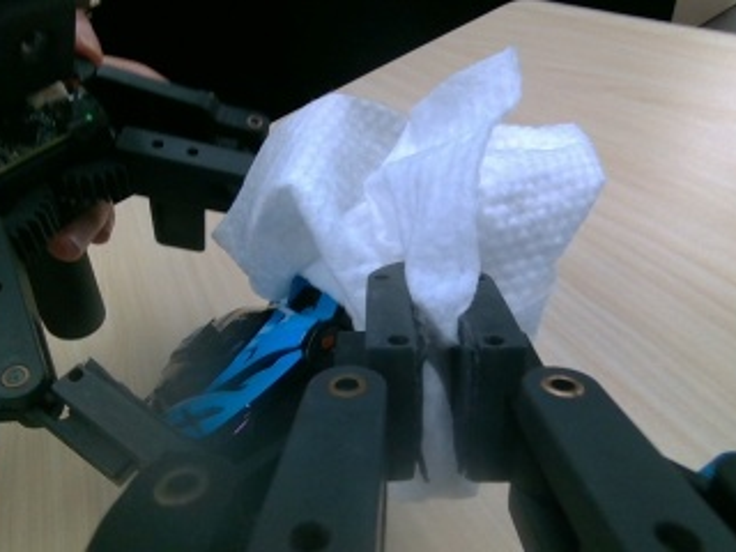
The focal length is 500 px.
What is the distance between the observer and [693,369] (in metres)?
0.211

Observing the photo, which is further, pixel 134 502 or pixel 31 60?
pixel 31 60

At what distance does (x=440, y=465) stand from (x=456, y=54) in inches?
19.58

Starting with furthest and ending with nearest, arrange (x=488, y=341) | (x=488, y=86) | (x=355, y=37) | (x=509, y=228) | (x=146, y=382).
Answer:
1. (x=355, y=37)
2. (x=146, y=382)
3. (x=488, y=86)
4. (x=509, y=228)
5. (x=488, y=341)

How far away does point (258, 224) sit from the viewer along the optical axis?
0.400 feet

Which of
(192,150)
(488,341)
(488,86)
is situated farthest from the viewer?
(192,150)

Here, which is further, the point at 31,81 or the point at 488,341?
the point at 31,81

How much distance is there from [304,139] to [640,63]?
395 mm

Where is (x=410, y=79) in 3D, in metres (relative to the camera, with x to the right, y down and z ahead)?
(0.043, -0.196, 0.495)

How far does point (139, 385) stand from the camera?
0.994 feet

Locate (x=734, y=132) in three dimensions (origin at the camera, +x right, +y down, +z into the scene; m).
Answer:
(0.233, -0.091, 0.308)

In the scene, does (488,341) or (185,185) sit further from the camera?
(185,185)

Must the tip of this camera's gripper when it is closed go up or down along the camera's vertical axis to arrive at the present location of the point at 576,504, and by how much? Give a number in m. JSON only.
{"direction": "down", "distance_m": 0.018}

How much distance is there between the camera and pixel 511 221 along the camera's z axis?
0.330 feet

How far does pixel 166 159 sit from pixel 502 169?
99 mm

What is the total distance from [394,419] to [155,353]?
11.02 inches

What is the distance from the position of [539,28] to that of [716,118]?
0.230m

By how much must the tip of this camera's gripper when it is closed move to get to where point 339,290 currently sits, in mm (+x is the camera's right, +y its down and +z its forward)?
(-19, -3, 0)

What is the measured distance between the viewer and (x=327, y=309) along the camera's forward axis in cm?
12.4

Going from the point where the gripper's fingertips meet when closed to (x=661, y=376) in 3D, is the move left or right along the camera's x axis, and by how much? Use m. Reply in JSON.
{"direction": "right", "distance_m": 0.116}

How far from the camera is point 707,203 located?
0.898 feet

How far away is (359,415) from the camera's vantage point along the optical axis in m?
0.063

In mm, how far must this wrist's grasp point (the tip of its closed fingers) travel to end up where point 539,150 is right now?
44

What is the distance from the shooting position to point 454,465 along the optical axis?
88mm

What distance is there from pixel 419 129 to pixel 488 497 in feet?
0.507

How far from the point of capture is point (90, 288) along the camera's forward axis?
207 mm

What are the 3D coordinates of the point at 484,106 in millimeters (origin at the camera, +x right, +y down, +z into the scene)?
(28, -40, 118)
